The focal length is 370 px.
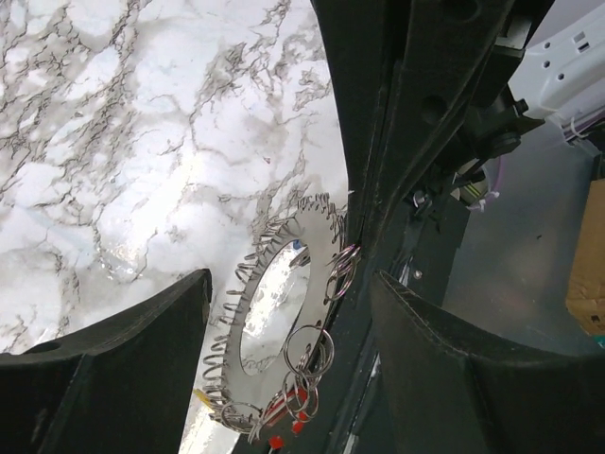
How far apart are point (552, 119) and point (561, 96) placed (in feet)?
1.311

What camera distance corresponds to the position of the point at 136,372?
0.083 metres

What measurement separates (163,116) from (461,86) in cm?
33.5

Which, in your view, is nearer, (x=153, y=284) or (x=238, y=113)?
(x=153, y=284)

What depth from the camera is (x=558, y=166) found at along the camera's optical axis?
0.647m

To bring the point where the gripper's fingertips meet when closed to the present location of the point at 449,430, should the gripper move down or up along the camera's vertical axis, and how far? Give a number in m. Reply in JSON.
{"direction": "down", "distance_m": 0.019}

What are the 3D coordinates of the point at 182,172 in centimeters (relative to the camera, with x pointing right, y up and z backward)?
(-12.0, 5.8, -36.3)

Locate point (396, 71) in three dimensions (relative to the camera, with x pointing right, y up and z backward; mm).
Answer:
(27, 47, -108)

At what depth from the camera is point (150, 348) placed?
9.1 centimetres

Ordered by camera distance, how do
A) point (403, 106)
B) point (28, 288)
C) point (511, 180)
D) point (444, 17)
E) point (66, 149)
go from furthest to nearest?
point (511, 180) > point (66, 149) > point (28, 288) > point (403, 106) > point (444, 17)

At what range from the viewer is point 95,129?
34.0 cm

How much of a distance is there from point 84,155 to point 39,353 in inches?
12.29

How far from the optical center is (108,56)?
0.365 meters

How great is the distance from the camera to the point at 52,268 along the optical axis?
0.969 feet

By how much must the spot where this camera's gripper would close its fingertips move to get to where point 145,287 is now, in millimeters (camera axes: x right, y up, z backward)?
(-133, -30, -171)

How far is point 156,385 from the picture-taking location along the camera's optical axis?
9.4 cm

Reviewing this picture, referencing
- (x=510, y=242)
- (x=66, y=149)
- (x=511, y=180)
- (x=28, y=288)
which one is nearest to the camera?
(x=28, y=288)

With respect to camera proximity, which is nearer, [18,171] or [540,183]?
[18,171]

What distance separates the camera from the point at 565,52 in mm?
343

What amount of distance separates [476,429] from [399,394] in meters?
0.044

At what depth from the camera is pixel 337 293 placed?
0.169m

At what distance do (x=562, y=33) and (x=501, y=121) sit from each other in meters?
0.090

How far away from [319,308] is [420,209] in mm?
337

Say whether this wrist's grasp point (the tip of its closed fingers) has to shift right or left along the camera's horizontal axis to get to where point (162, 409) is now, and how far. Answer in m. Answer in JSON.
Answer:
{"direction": "left", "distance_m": 0.032}

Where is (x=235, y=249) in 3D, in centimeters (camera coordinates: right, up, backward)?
(-6.8, -1.7, -36.4)

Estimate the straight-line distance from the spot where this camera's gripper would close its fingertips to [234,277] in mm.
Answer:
217
